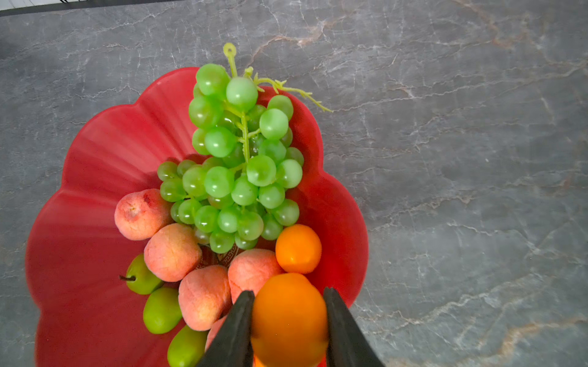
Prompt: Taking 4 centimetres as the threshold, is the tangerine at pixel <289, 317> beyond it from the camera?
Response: yes

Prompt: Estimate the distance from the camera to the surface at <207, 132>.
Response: about 13.1 centimetres

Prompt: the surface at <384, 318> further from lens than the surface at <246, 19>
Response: no

